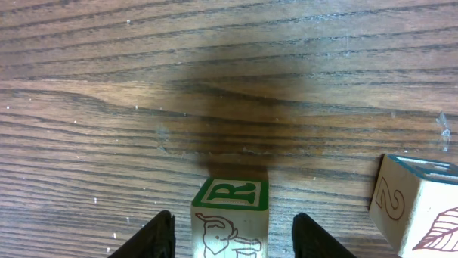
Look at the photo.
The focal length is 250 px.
1. Are the gripper fingertips closer than 2.8 centimetres to the leaf-printed cube seen at column 427, row 203?
Nope.
